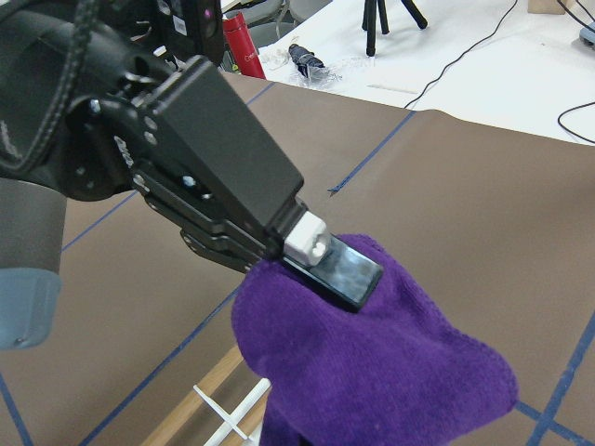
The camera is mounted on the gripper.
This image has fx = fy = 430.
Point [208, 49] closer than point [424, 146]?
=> yes
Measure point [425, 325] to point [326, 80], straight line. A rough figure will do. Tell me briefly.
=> 1.10 meters or so.
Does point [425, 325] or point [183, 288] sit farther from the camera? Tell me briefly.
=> Point [183, 288] sits farther back.
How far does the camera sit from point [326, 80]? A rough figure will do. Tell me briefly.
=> It's 1.18 meters away.
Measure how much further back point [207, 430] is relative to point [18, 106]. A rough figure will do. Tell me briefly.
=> Roughly 0.32 meters farther from the camera.
